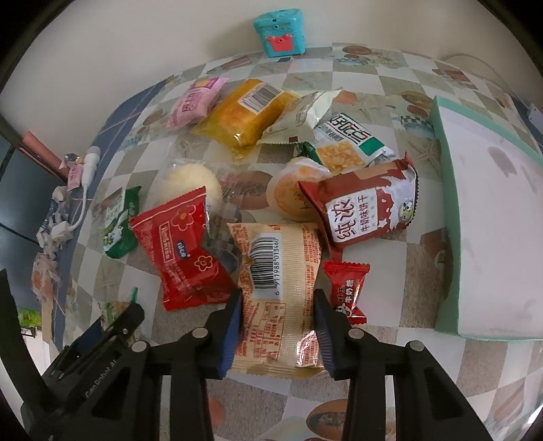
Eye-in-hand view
(1) Find the depth of the spot at 282,139. In cm, please. Round it. Just the number.
Solution: 16
(2) In terms of distance to the camera, which is greater: the spot at 449,263 or the pink packet at pixel 197,102?
Solution: pink packet at pixel 197,102
(3) Report the depth value at the red packet at pixel 183,248. In cm, please. Round it. Just the number.
Solution: 13
(4) How far away from the viewer does the small red candy at pixel 345,289 sit? In cm, please. Round it. Just the number.
Solution: 12
(5) Compare the depth of the yellow cake at pixel 248,112 and the brown-red biscuit bag at pixel 367,207; which is closer to the camera?
Solution: brown-red biscuit bag
(6) The spot at 185,343 or the spot at 372,127: which one is farther away from the camera?
Solution: spot at 372,127
(7) please estimate depth for the barcode at pixel 277,265
In cm, please. Round it. Just the number.
Solution: 11
